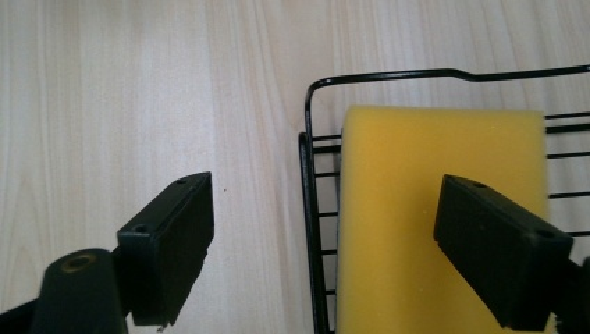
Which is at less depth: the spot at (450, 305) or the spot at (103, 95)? The spot at (450, 305).
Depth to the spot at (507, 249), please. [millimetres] 64 mm.
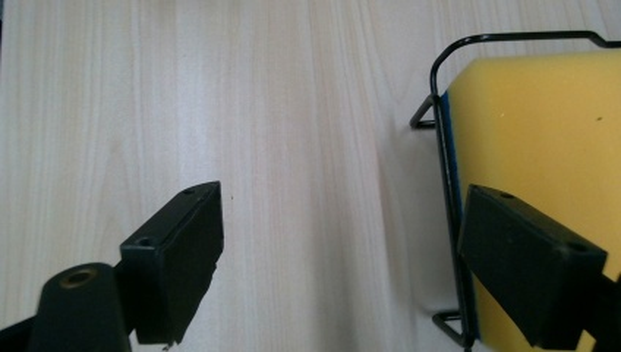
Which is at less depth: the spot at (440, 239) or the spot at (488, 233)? The spot at (488, 233).
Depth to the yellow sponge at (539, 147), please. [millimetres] 119 mm.
